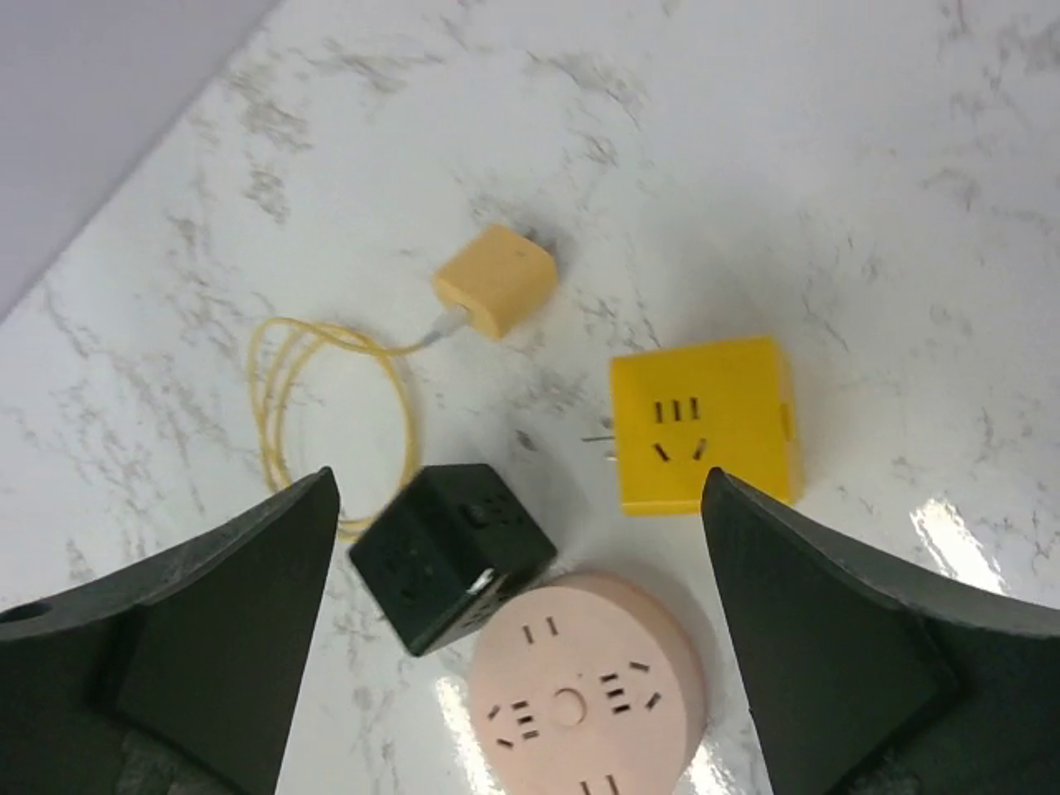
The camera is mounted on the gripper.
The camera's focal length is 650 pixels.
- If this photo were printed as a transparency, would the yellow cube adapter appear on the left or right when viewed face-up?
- Right.
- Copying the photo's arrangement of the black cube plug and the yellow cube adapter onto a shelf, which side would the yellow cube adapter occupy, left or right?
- Right.
